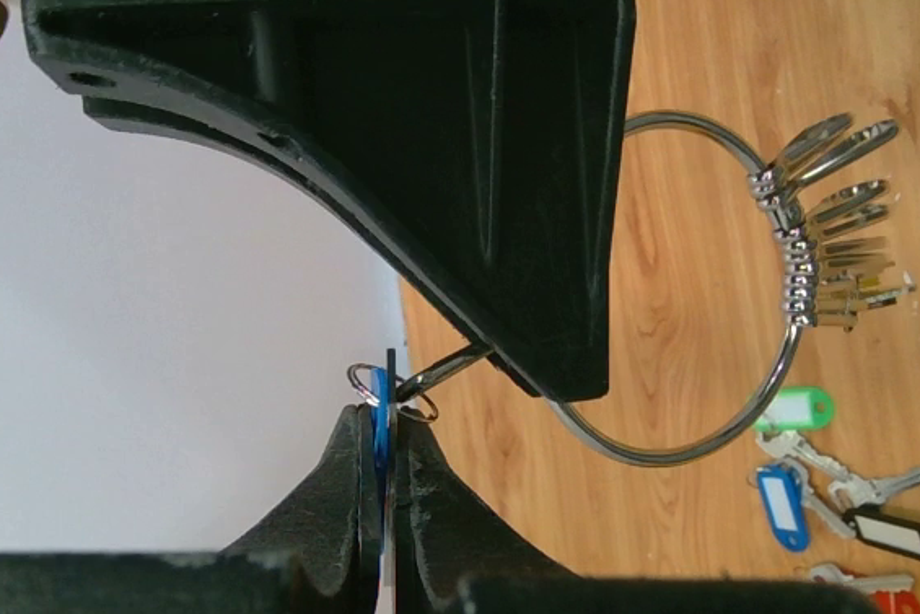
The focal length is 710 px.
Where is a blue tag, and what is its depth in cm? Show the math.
Pixel: (780, 492)
Edge pixels: (772, 464), (800, 551)
Size in the image = √((800 − 772)² + (551 − 464)²) = 91 px
Actual size ≈ 4.9 cm
Distance = focal length × actual size ÷ size in the image = 710 × 4.9 ÷ 91 = 38.2 cm
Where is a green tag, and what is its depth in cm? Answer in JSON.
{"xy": [800, 411], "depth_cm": 36.4}
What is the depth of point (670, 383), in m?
0.44
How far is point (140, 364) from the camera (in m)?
0.66
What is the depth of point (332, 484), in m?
0.10
